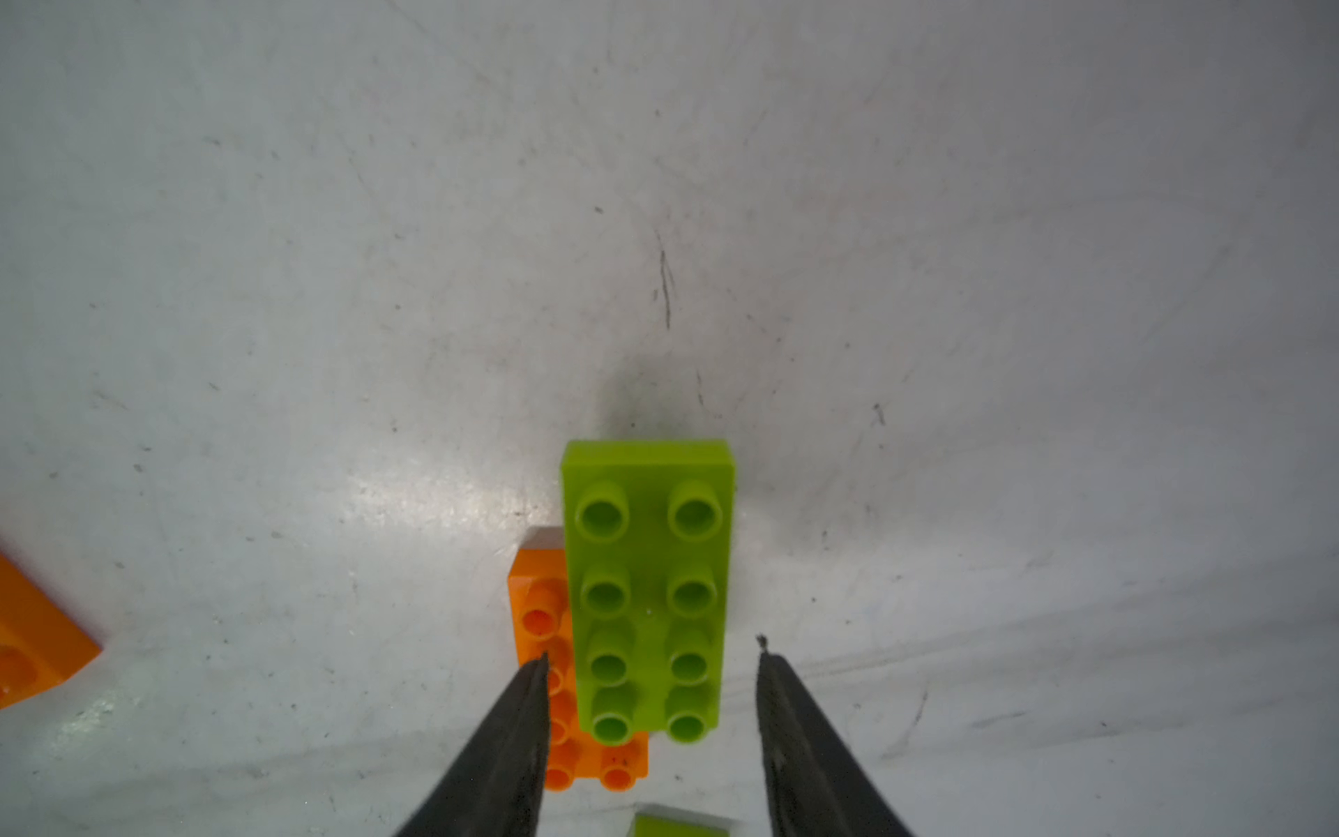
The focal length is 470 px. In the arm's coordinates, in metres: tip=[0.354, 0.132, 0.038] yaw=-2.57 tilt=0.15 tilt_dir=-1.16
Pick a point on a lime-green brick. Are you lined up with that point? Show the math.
Lime-green brick: pixel (648, 580)
Spot straight below the gripper: (659, 672)
Gap right in the image ≈ -0.003 m
Gap up in the image ≈ 0.022 m
Image right, in the arm's axes = (cos(yaw), sin(yaw)) = (cos(-2.57), sin(-2.57)) = (-0.841, -0.541)
Image up, in the arm's axes = (-sin(yaw), cos(yaw)) = (0.541, -0.841)
Move = gap right × image right + gap up × image up = -0.003 × (-0.841, -0.541) + 0.022 × (0.541, -0.841) = (0.014, -0.017) m
New position = tip + move = (0.354, 0.132) + (0.014, -0.017) = (0.368, 0.115) m
Distance to move = √(0.014² + (-0.017)²) = 0.022 m
Lined up (within 0.02 m)? 0.022 ≥ 0.02, so no
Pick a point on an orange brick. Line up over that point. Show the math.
Orange brick: pixel (538, 616)
Spot straight below the gripper: (659, 672)
Gap right in the image ≈ -0.027 m
Gap up in the image ≈ 0.006 m
Image right, in the arm's axes = (cos(yaw), sin(yaw)) = (cos(-2.57), sin(-2.57)) = (-0.841, -0.541)
Image up, in the arm's axes = (-sin(yaw), cos(yaw)) = (0.541, -0.841)
Move = gap right × image right + gap up × image up = -0.027 × (-0.841, -0.541) + 0.006 × (0.541, -0.841) = (0.026, 0.010) m
New position = tip + move = (0.354, 0.132) + (0.026, 0.010) = (0.380, 0.142) m
Distance to move = √(0.026² + 0.010²) = 0.028 m
Lined up before the move (within 0.02 m)? 0.028 ≥ 0.02, so no
